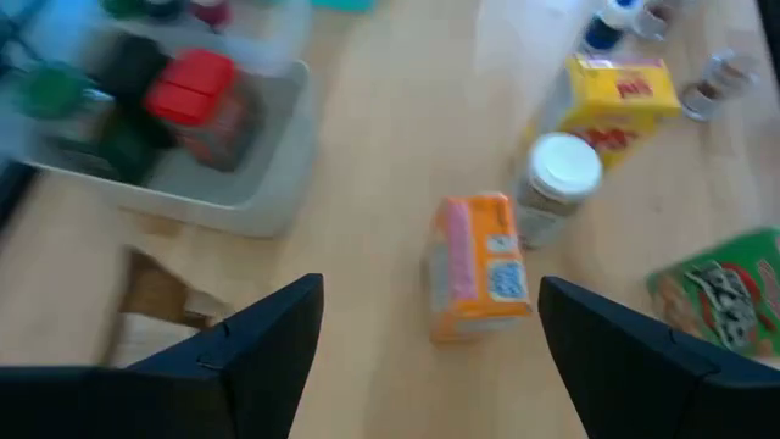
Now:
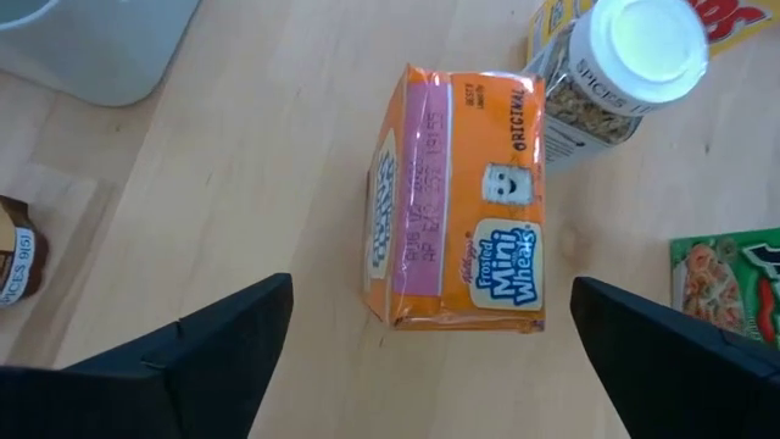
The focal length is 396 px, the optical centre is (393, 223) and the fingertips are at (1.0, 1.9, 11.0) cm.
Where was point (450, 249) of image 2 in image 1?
[478, 276]
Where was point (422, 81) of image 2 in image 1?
[453, 203]
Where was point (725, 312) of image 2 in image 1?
[688, 319]
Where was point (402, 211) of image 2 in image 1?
[451, 262]
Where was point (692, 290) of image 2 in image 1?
[669, 310]
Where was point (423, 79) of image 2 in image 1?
[453, 203]
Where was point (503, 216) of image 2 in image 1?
[499, 257]
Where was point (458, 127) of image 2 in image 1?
[472, 221]
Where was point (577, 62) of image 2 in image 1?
[533, 179]
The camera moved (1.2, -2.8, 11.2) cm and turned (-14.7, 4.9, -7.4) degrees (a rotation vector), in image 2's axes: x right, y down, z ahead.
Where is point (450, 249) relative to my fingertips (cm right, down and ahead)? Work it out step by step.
Match in image 1: (478, 276)
Lens distortion: small
With the camera's turn undone = (478, 276) rotated by (14.7, -4.9, 7.4) degrees = (442, 182)
Disparity in y = 182 − 249 = -67 px
Pixels from centre = 182 − 223 = -41 px
Depth = (focal length × move down − pixels from centre × move ahead) / disparity = (396 × (-2.8) − (-41) × 11.2) / (-67) = (-1108.8 − (-459.2)) / (-67) = -649.6 / (-67) = 9.7 cm
Right of the camera = (x − centre x) × depth / focal length = (450 − 393) × 9.7 / 396 = 1.4 cm
Down from the camera = (y − centre y) × depth / focal length = (249 − 223) × 9.7 / 396 = 0.6 cm
From the fingertips = (right, down, depth) − fingertips = (1.4, 0.6, 9.7) − (1.0, 1.9, 11.0) = (0.4, -1.3, -1.3) cm
Between the fingers? maybe
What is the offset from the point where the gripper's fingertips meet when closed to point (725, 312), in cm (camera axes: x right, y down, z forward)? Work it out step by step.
Match in image 1: (688, 319)
Lens distortion: small
With the camera's turn undone = (688, 319) rotated by (14.7, -4.9, 7.4) degrees = (622, 245)
Disparity in x = 622 − 725 = -103 px
Pixels from centre = 622 − 393 = 229 px
Depth = (focal length × move right − pixels from centre × move ahead) / disparity = (396 × 1.2 − 229 × 11.2) / (-103) = (475.2 − 2564.8) / (-103) = -2089.6 / (-103) = 20.3 cm
Right of the camera ≈ 17.3 cm
Down from the camera ≈ 4.6 cm
From the fingertips = (right, down, depth) − fingertips = (17.3, 4.6, 20.3) − (1.0, 1.9, 11.0) = (16.3, 2.7, 9.3) cm
Between the fingers? no
